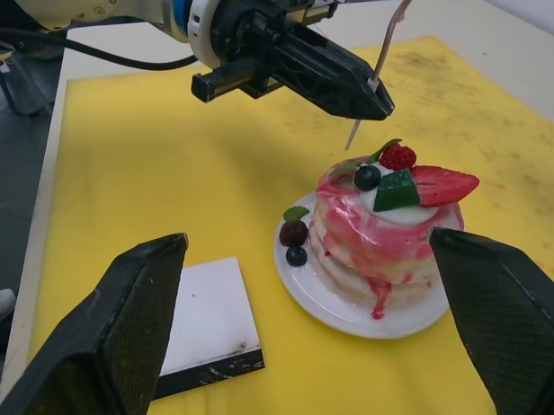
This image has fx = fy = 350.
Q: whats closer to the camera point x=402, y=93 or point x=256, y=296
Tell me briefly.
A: Point x=256, y=296, by the look of it.
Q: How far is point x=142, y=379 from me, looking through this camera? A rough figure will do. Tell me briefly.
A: It's roughly 7cm from the lens.
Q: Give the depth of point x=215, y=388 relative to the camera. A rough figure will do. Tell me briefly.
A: 19cm, roughly.
